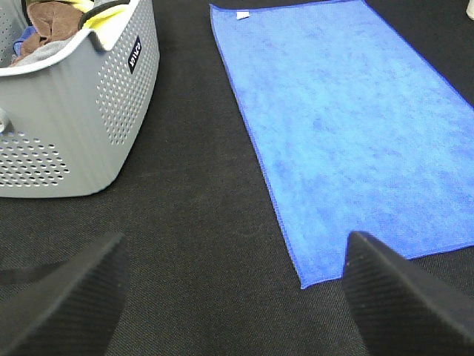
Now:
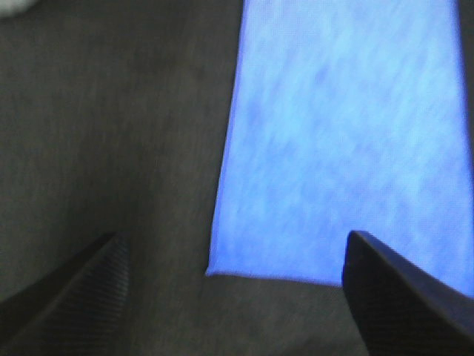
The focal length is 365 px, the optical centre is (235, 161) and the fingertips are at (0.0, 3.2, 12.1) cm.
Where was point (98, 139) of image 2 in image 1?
[186, 231]
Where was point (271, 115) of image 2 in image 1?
[293, 164]
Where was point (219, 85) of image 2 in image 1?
[248, 164]
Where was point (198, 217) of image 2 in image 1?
[276, 253]
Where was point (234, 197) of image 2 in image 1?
[296, 227]
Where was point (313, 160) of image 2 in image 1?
[343, 178]
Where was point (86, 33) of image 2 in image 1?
[154, 177]
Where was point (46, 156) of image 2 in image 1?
[160, 254]
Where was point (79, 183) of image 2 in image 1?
[186, 263]
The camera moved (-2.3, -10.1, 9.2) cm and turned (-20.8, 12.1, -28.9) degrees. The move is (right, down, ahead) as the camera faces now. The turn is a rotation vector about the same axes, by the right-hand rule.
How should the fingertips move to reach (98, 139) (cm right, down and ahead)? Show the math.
In image 1: (186, 231)
Lens distortion: small
With the camera's turn undone = (186, 231) rotated by (20.8, -12.1, 28.9) degrees = (110, 47)
Disparity in y = 47 - 139 = -92 px
Pixels from centre = 47 - 161 = -114 px
Depth = (focal length * move down - pixels from centre * move ahead) / disparity = (365 * (-10.1) - (-114) * 9.2) / (-92) = (-3686.5 - (-1048.8)) / (-92) = -2637.7 / (-92) = 28.7 cm
Right of the camera = (x - centre x) * depth / focal length = (98 - 235) * 28.7 / 365 = -10.8 cm
Down from the camera = (y - centre y) * depth / focal length = (139 - 161) * 28.7 / 365 = -1.7 cm
Offset = (right, down, depth) - fingertips = (-10.8, -1.7, 28.7) - (0.0, 3.2, 12.1) = (-10.8, -4.9, 16.6) cm
Would closing now pinch that exact spot? no
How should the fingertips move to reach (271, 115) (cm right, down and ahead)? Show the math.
In image 1: (293, 164)
Lens distortion: small
With the camera's turn undone = (293, 164) rotated by (20.8, -12.1, 28.9) degrees = (244, 42)
Disparity in y = 42 - 115 = -73 px
Pixels from centre = 42 - 161 = -119 px
Depth = (focal length * move down - pixels from centre * move ahead) / disparity = (365 * (-10.1) - (-119) * 9.2) / (-73) = (-3686.5 - (-1094.8)) / (-73) = -2591.7 / (-73) = 35.5 cm
Right of the camera = (x - centre x) * depth / focal length = (271 - 235) * 35.5 / 365 = 3.5 cm
Down from the camera = (y - centre y) * depth / focal length = (115 - 161) * 35.5 / 365 = -4.5 cm
Offset = (right, down, depth) - fingertips = (3.5, -4.5, 35.5) - (0.0, 3.2, 12.1) = (3.5, -7.7, 23.4) cm
Would closing now pinch that exact spot? no
